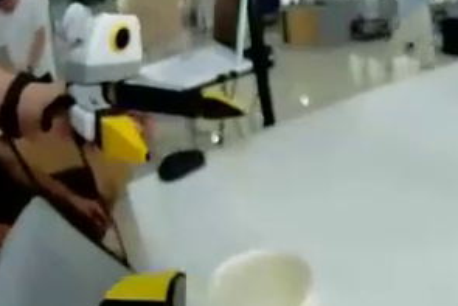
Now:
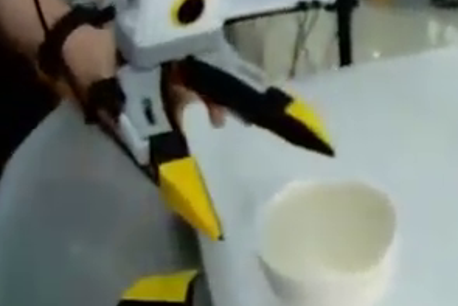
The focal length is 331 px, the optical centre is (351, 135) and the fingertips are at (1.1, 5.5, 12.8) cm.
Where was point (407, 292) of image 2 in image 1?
out of view
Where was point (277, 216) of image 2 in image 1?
[225, 284]
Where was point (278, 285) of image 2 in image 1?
out of view
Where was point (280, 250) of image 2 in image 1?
out of view
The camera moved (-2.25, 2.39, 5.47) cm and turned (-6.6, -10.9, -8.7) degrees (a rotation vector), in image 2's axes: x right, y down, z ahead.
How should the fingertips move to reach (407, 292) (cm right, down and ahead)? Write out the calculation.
In image 1: out of view, so can't triangulate
Depth ~ 23.4 cm
Right of the camera ~ 4.4 cm
Down from the camera ~ 12.3 cm
Offset = (right, down, depth) - fingertips = (4.4, 12.3, 23.4) - (1.1, 5.5, 12.8) = (3.3, 6.8, 10.6) cm
Is that point where the fingertips would close? no
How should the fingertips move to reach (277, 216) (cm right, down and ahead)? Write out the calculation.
In image 1: (225, 284)
Lens distortion: too large to triangulate
Depth ~ 16.5 cm
Right of the camera ~ -3.9 cm
Down from the camera ~ 4.2 cm
Offset = (right, down, depth) - fingertips = (-3.9, 4.2, 16.5) - (1.1, 5.5, 12.8) = (-5.0, -1.3, 3.7) cm
Is that point where the fingertips would close? no
